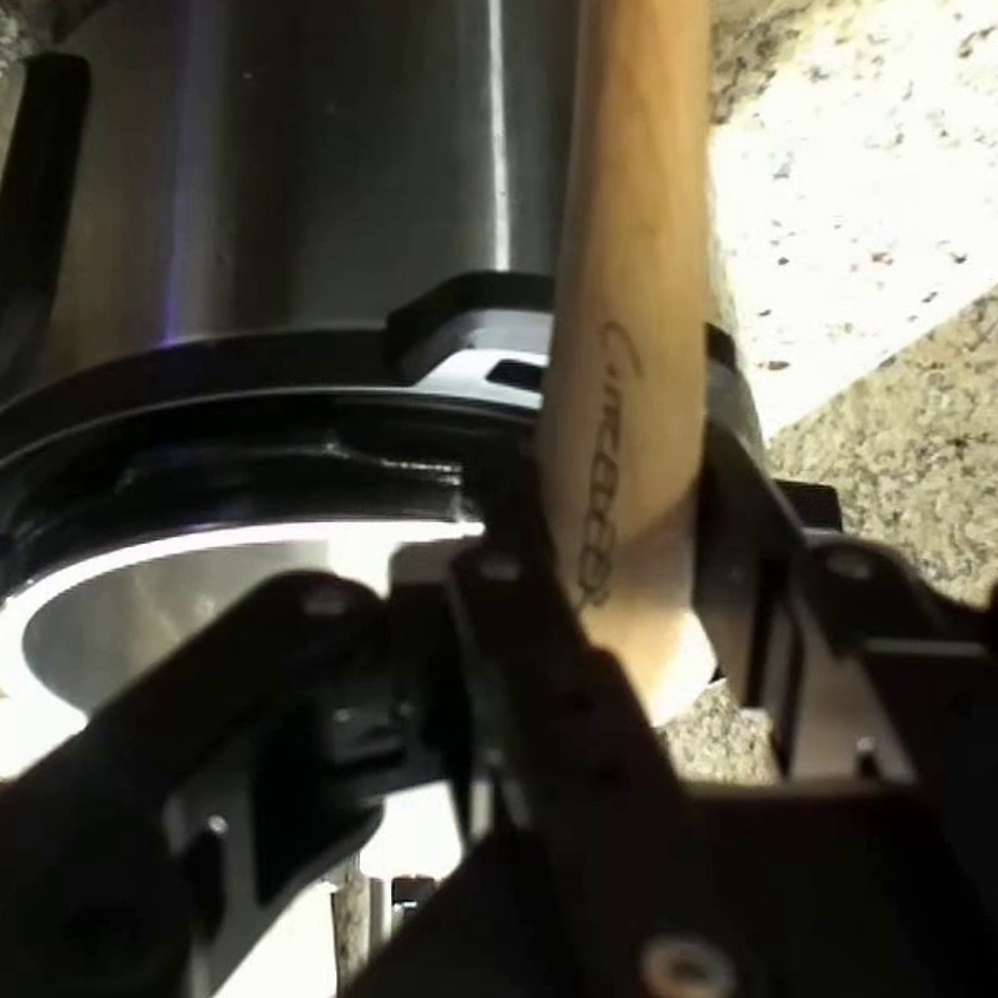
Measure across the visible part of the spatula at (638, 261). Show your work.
Real span ≈ 2.0 cm
Edges: (560, 259), (711, 264)
Span in the image = √((711 - 560)² + (264 - 259)²) = 151 px
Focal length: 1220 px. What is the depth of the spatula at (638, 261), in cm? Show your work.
Distance from the camera = focal length · real span / span in the image = 1220 · 2.0 / 151 = 16.2 cm
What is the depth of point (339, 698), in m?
0.114
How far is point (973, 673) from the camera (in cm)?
10.2
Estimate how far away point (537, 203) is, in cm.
29.6
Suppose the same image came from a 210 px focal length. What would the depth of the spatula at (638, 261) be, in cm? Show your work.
Distance from the camera = focal length · real span / span in the image = 210 · 2.0 / 151 = 2.8 cm
